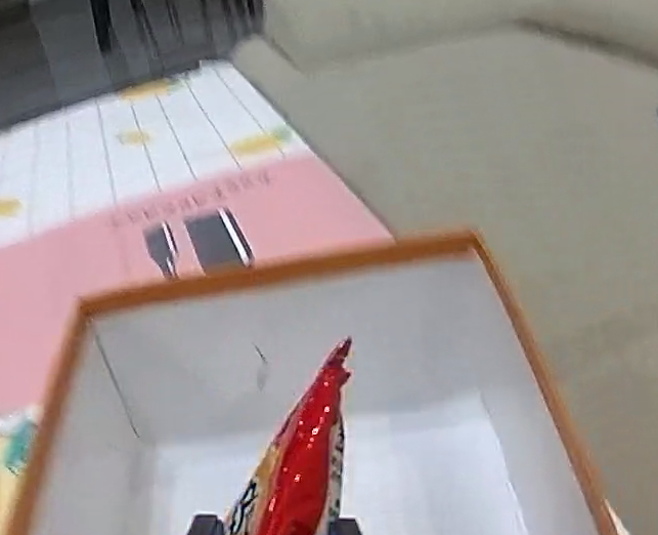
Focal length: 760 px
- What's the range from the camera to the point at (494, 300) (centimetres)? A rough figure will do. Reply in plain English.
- About 37cm.
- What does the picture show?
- A shiny red packet is held at the gripper over a white-lined box with an orange-brown rim, with a pink and white patterned cloth and a beige couch behind it.
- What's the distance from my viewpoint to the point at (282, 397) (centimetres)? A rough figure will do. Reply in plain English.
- Depth: 44cm.
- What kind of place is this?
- Indoors, by a beige couch
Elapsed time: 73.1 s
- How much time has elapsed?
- The elapsed time is 73.1 s.
